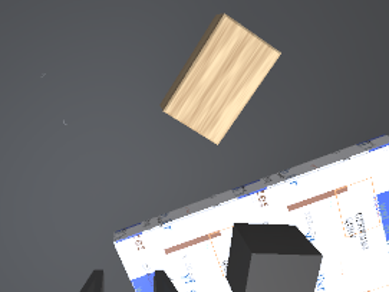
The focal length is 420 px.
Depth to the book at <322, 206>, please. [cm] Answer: 28.5
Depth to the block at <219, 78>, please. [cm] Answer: 24.4
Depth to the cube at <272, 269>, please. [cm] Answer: 24.4
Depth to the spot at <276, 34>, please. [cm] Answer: 26.8
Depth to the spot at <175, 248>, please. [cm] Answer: 27.6
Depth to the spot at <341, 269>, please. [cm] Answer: 30.0
